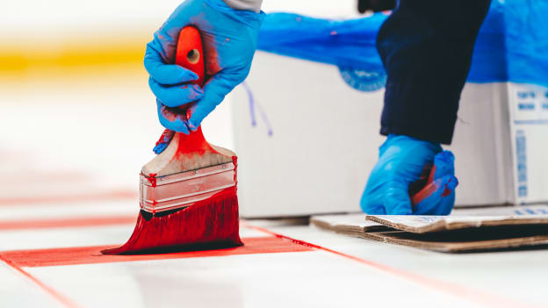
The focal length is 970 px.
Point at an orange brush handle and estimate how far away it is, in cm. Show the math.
Location: (196, 66)
Opposite edges: (189, 25), (194, 152)
Size in pixels = √((194 - 189)² + (152 - 25)²) = 127 px
True size ≈ 11.9 cm
Depth = focal length · true size / size in pixels = 970 · 11.9 / 127 = 90.9 cm
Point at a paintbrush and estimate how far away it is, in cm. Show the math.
Location: (186, 182)
Opposite edges: (181, 247), (198, 32)
Size in pixels = √((198 - 181)² + (247 - 32)²) = 216 px
True size ≈ 20.3 cm
Depth = focal length · true size / size in pixels = 970 · 20.3 / 216 = 91.2 cm
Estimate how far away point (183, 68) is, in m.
0.888
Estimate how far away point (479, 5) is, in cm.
113.0
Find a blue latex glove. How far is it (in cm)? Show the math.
Location: (407, 177)
Opposite edges: (364, 191), (454, 169)
Size in pixels = √((454 - 364)² + (191 - 169)²) = 93 px
True size ≈ 10.4 cm
Depth = focal length · true size / size in pixels = 970 · 10.4 / 93 = 108.5 cm
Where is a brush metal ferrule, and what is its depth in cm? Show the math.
Location: (184, 187)
Opposite edges: (140, 199), (234, 174)
Size in pixels = √((234 - 140)² + (199 - 174)²) = 97 px
True size ≈ 9.1 cm
Depth = focal length · true size / size in pixels = 970 · 9.1 / 97 = 91.0 cm
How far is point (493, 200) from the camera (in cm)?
131.9
